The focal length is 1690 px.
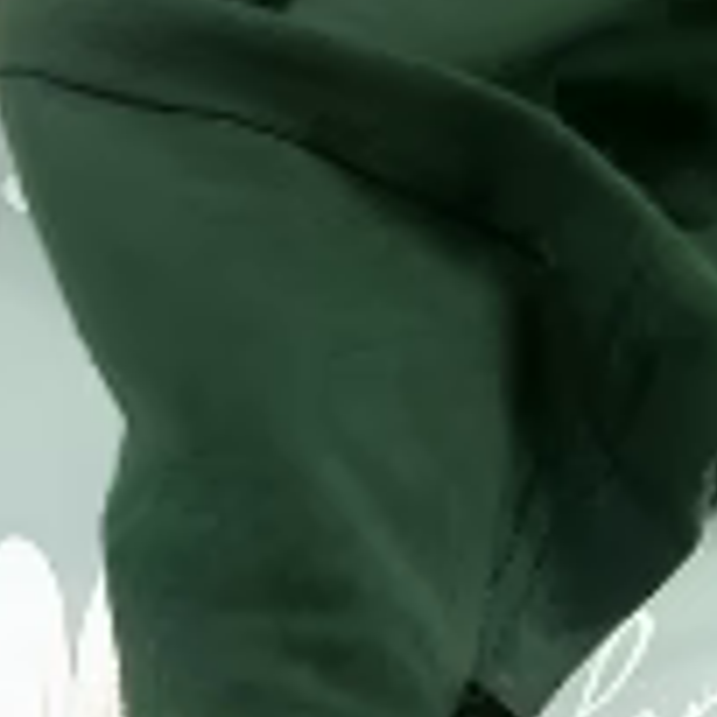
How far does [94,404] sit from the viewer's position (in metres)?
0.280

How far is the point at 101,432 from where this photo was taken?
0.925ft

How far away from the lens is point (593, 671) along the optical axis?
0.331 m

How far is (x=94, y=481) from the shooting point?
11.09 inches

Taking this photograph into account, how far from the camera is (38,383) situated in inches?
10.86

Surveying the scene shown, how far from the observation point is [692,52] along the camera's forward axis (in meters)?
0.306

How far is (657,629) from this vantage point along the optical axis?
336mm

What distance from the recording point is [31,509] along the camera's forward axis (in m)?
0.277

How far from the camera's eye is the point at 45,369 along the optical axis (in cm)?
27.6
